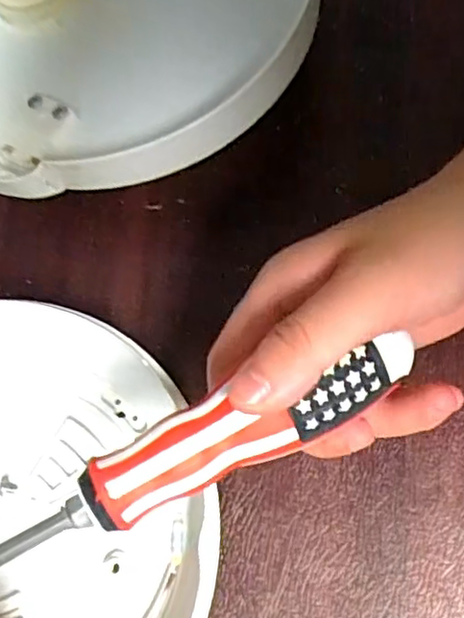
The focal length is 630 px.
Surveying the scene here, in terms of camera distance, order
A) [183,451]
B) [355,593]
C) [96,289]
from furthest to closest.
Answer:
[96,289], [355,593], [183,451]

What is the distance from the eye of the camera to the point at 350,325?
0.593ft

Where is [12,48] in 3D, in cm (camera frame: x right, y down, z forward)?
(-11.8, -14.0, 35.5)

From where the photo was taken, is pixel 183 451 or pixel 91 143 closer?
pixel 183 451

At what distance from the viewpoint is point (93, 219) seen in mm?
336

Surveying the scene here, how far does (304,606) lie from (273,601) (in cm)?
1.4

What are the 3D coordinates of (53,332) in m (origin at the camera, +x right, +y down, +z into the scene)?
(-0.086, 0.012, 0.313)

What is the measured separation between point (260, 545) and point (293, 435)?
0.11 meters

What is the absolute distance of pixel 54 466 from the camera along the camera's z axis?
29.3cm

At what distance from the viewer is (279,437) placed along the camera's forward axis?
19.2 centimetres

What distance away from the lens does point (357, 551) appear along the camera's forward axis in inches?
10.65

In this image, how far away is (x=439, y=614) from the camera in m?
0.26

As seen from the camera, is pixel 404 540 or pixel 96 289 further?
pixel 96 289

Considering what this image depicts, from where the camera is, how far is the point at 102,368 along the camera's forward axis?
12.27 inches

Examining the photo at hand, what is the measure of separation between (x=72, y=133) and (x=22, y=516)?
18.1 cm

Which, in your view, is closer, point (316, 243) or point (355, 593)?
point (316, 243)

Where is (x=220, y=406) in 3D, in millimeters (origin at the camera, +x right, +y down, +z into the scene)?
(-3, 30, 194)

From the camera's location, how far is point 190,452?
19.0 centimetres

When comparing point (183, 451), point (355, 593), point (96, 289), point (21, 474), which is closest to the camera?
point (183, 451)

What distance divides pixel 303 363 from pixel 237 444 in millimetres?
34

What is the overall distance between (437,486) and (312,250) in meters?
0.14

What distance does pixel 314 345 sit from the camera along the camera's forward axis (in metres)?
0.18

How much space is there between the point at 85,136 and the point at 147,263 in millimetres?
71
